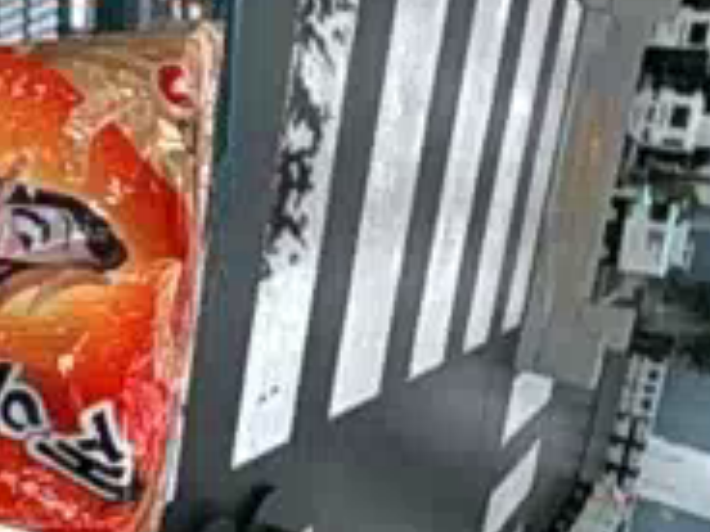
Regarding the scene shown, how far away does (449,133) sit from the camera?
157.43 inches

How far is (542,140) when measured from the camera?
5.845 metres

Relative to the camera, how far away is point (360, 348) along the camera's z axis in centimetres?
349.9

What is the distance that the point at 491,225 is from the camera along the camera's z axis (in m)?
5.046

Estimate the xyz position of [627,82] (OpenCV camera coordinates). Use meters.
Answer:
(2.181, -1.515, 7.531)

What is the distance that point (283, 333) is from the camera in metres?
2.801

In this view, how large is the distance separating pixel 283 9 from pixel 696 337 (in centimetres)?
1352.7

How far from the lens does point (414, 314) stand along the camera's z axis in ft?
13.398

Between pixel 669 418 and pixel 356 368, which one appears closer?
pixel 356 368

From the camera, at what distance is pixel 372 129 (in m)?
3.141

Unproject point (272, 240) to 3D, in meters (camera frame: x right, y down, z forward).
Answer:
(-0.262, -0.077, 2.593)

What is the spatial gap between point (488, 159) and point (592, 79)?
2.303 metres

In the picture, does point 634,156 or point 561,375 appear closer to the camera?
point 561,375

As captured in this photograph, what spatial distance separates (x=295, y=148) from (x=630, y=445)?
13.691m

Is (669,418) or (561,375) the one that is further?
(669,418)

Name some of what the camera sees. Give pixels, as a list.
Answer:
- snack bag (40,476)

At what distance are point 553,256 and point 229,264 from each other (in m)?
4.617

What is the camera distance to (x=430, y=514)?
517.6cm
